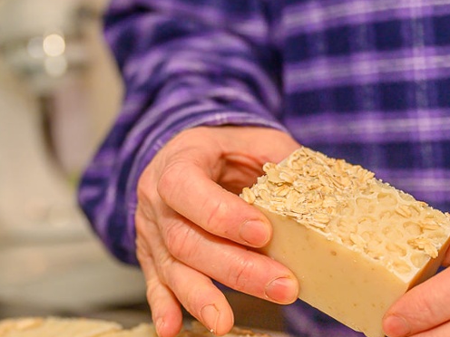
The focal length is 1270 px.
Input: What width must the gripper clear to close on the oat-topped soap bar at pixel [347, 236]?
Output: 0.064 meters.
Input: Depth of the oat-topped soap bar at pixel [347, 236] from the viewer?
Output: 0.421 meters.
